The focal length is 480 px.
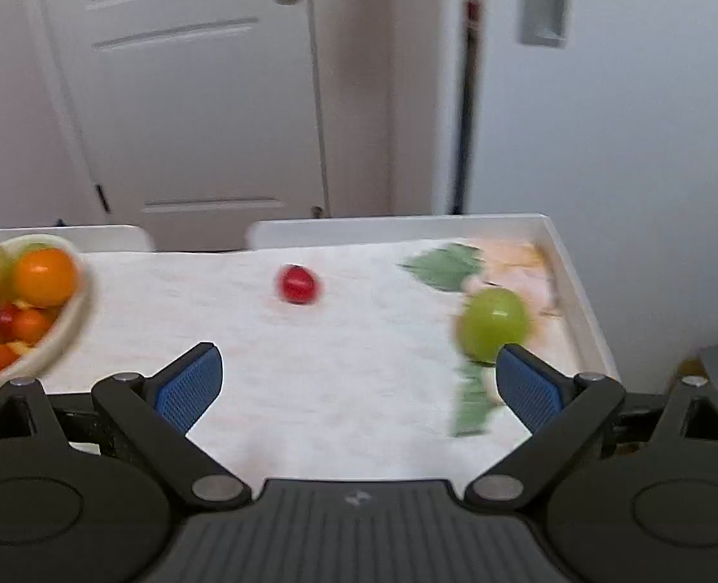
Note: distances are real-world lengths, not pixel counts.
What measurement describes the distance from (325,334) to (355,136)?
3.304ft

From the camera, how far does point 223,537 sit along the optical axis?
1.98 inches

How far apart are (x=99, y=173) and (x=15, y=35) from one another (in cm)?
54.2

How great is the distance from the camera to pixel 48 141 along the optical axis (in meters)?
1.147

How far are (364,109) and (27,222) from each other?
3.277 feet

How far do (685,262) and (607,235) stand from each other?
0.168m

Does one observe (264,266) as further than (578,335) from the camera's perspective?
Yes

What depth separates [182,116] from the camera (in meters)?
1.211

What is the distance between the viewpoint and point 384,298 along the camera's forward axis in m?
0.395

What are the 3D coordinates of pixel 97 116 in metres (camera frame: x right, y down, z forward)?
(-0.780, -0.498, 1.192)

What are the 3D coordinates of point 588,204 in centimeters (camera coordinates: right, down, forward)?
(25.9, -9.3, 48.9)

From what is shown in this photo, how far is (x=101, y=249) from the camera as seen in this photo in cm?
43.1

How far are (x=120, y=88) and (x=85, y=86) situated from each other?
0.118m

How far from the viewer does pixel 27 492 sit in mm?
50

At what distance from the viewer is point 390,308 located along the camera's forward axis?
38.7 centimetres

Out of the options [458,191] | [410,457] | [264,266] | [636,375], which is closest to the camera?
[410,457]

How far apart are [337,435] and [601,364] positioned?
184mm

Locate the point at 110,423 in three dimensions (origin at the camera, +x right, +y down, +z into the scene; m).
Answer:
(-0.045, 0.025, 0.076)

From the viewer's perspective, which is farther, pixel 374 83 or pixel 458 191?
pixel 374 83

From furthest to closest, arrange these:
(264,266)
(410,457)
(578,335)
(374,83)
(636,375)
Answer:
(374,83), (636,375), (264,266), (578,335), (410,457)

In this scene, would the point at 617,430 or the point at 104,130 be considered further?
the point at 104,130

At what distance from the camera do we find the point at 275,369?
1.141ft

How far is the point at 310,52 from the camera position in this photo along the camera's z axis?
3.581 feet
